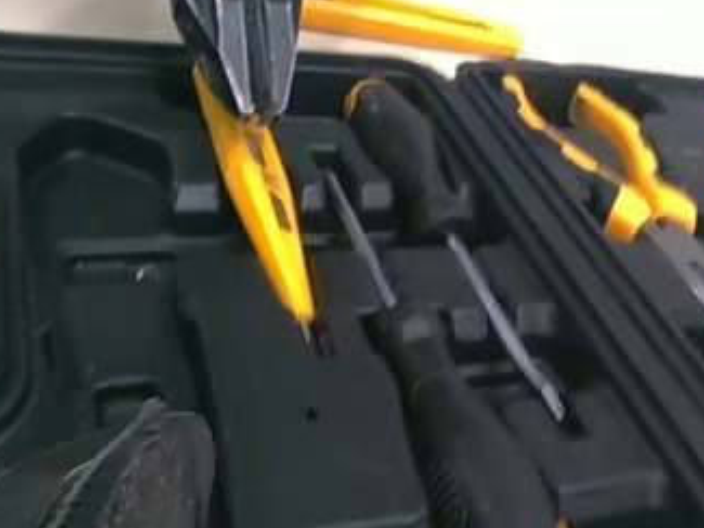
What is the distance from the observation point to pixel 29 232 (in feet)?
0.73

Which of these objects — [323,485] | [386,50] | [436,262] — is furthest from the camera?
[386,50]

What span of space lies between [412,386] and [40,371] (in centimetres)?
7.9

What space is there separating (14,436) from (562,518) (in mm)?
113

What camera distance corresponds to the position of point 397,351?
0.20 meters

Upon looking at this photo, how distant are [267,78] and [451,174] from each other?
67mm

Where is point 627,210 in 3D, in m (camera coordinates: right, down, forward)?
(0.088, -0.017, 0.266)

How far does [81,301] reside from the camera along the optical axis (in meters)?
0.22

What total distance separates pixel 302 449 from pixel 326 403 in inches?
0.57

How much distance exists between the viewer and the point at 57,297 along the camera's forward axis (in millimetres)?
215

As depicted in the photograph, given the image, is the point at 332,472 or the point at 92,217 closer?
the point at 332,472

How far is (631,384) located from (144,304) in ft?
0.40

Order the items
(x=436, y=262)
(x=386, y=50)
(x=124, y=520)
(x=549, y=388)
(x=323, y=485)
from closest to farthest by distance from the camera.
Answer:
1. (x=124, y=520)
2. (x=323, y=485)
3. (x=549, y=388)
4. (x=436, y=262)
5. (x=386, y=50)

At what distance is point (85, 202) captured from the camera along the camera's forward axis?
250mm

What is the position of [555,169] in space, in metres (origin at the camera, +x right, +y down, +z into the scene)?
(0.066, -0.031, 0.276)

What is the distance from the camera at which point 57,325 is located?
0.21 metres

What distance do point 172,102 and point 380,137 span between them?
68mm

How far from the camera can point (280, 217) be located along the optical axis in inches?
9.20

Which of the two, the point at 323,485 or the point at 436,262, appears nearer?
the point at 323,485

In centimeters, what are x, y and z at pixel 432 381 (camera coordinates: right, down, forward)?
(1.9, 2.7, 19.4)

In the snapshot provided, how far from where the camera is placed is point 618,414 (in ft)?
0.65

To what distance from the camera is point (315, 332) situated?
21.5 cm

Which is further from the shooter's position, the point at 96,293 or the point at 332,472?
the point at 96,293
